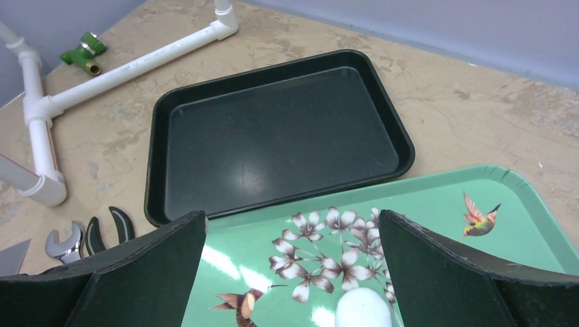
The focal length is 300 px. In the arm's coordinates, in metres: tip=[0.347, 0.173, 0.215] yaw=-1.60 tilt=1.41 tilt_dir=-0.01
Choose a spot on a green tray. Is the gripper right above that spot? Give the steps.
Green tray: pixel (525, 240)
Spot straight below the gripper: (319, 296)
Gap right in the picture ~ 0.221 m
Gap up in the picture ~ 0.047 m
Picture right, in the arm's axes = (cos(yaw), sin(yaw)) = (cos(-1.60), sin(-1.60)) = (-0.029, -1.000)
Picture up, in the arm's axes = (-sin(yaw), cos(yaw)) = (1.000, -0.029)
Move = gap right * picture right + gap up * picture up = 0.221 * (-0.029, -1.000) + 0.047 * (1.000, -0.029) = (0.041, -0.222) m
New position = tip + move = (0.347, 0.173) + (0.041, -0.222) = (0.388, -0.049) m
Distance to move = sqrt(0.041**2 + (-0.222)**2) = 0.226 m
Lined up (within 0.02 m)? 0.226 >= 0.02, so no
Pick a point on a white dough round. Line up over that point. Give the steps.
White dough round: pixel (362, 310)
Spot straight below the gripper: (319, 296)
Gap right in the picture ~ 0.042 m
Gap up in the picture ~ -0.017 m
Picture right, in the arm's axes = (cos(yaw), sin(yaw)) = (cos(-1.60), sin(-1.60)) = (-0.029, -1.000)
Picture up, in the arm's axes = (-sin(yaw), cos(yaw)) = (1.000, -0.029)
Move = gap right * picture right + gap up * picture up = 0.042 * (-0.029, -1.000) + (-0.017) * (1.000, -0.029) = (-0.018, -0.042) m
New position = tip + move = (0.347, 0.173) + (-0.018, -0.042) = (0.329, 0.131) m
Distance to move = sqrt((-0.018)**2 + (-0.042)**2) = 0.046 m
Lined up before the move (within 0.02 m)? 0.046 >= 0.02, so no
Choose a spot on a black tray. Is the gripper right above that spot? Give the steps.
Black tray: pixel (282, 133)
Spot straight below the gripper: (319, 296)
Gap right in the picture ~ -0.040 m
Gap up in the picture ~ 0.221 m
Picture right, in the arm's axes = (cos(yaw), sin(yaw)) = (cos(-1.60), sin(-1.60)) = (-0.029, -1.000)
Picture up, in the arm's axes = (-sin(yaw), cos(yaw)) = (1.000, -0.029)
Move = gap right * picture right + gap up * picture up = -0.040 * (-0.029, -1.000) + 0.221 * (1.000, -0.029) = (0.222, 0.034) m
New position = tip + move = (0.347, 0.173) + (0.222, 0.034) = (0.569, 0.207) m
Distance to move = sqrt(0.222**2 + 0.034**2) = 0.225 m
Lined up (within 0.02 m)? 0.225 >= 0.02, so no
